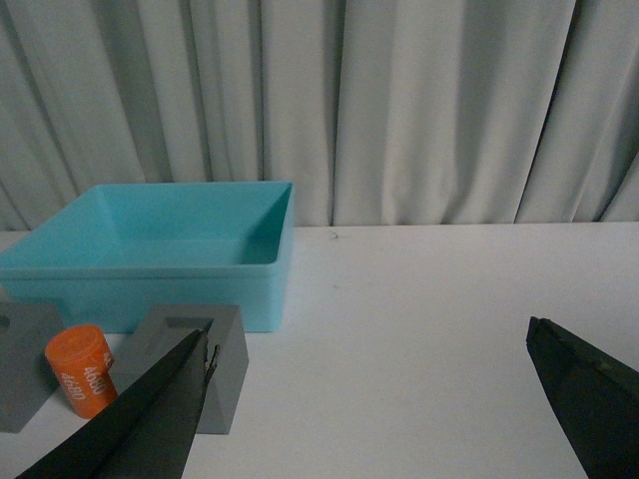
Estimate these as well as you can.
> If you stuck a marker halfway between the rectangular-recess cube seen at (x=229, y=364) and the orange cylinder seen at (x=83, y=368), which side of the marker would the rectangular-recess cube seen at (x=229, y=364) be on, left or right?
right
> Suppose a light puff of air blows the orange cylinder seen at (x=83, y=368) slightly toward the camera's right. Do the orange cylinder seen at (x=83, y=368) and the rectangular-recess cube seen at (x=229, y=364) end up closer together or further apart?
closer together
